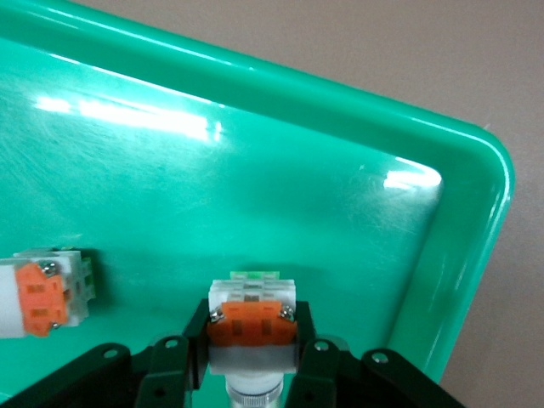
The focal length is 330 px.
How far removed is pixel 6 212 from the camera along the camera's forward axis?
177mm

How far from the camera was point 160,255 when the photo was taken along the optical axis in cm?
18.3

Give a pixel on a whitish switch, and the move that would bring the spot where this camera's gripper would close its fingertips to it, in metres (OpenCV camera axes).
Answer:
(252,326), offset (0.002, -0.015, -0.033)

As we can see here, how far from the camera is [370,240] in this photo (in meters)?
0.183

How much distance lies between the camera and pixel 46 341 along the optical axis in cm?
19.0

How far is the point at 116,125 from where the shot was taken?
171mm

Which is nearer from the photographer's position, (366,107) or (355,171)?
(366,107)

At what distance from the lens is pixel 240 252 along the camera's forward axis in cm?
18.3

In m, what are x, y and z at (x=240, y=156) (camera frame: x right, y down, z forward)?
(-0.018, -0.027, 0.175)

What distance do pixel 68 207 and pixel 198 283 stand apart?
0.267 feet

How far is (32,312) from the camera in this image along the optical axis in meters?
0.154

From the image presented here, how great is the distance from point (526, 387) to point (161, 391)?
22.8 cm

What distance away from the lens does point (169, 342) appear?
11.8cm

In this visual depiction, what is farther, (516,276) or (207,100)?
(516,276)

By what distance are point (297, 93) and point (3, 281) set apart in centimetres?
16.1

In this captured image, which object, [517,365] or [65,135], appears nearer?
[65,135]

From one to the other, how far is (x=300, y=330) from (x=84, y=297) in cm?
11.7

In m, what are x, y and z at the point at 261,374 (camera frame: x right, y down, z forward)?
(-0.005, 0.067, 0.132)
